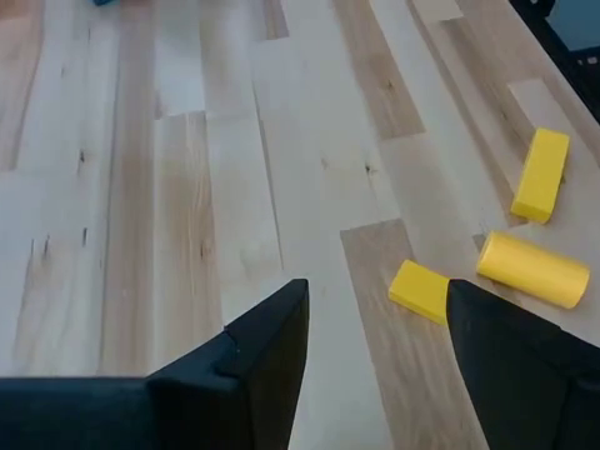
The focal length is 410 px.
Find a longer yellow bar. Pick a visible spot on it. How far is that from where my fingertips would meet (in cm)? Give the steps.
Where the fingertips would meet: pixel (381, 299), depth ≈ 11.0 cm
Longer yellow bar: pixel (540, 175), depth ≈ 28.9 cm
Forward = object depth - fingertip depth = 28.9 - 11.0 = 17.9 cm
Right of the fingertips ≈ 13.1 cm
Down from the fingertips ≈ -5.7 cm
Total distance = √(forward² + right² + down²) = √(17.9² + 13.1² + (-5.7)²) = 22.9 cm
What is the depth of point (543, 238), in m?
0.28
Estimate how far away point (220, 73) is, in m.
0.37
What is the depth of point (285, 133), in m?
0.33
